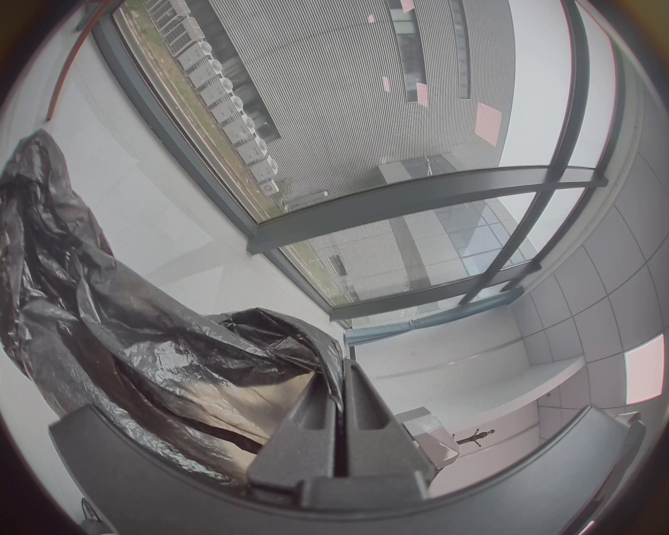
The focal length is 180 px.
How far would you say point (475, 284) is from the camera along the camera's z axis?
74.90 inches

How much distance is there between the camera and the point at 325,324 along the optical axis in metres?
2.07

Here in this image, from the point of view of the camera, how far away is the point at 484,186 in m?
0.79

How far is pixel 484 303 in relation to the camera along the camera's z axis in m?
2.35

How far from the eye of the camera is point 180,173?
21.39 inches
